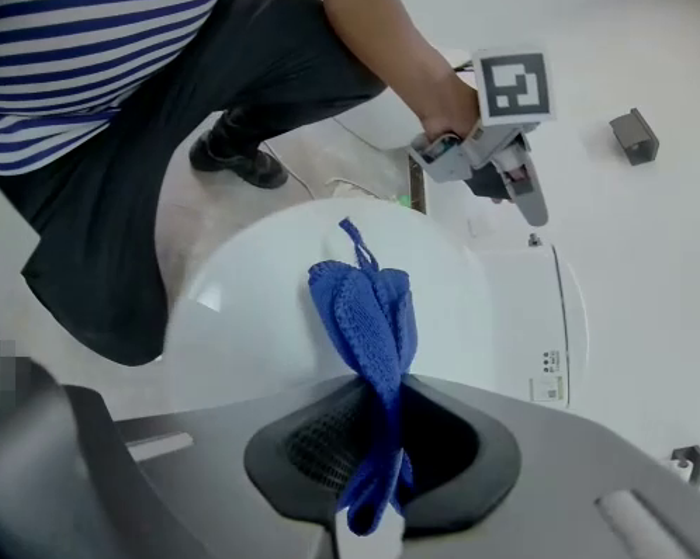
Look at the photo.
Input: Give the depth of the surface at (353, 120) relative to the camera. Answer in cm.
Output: 80.6 centimeters, roughly.
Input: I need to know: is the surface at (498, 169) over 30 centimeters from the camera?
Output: no
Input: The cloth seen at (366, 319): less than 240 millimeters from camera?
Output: yes
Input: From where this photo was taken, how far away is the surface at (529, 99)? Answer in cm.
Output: 9.8 centimeters from the camera.
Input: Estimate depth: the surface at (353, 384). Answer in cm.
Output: Around 9.6 centimeters.
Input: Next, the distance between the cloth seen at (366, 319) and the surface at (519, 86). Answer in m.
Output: They're about 0.215 meters apart.
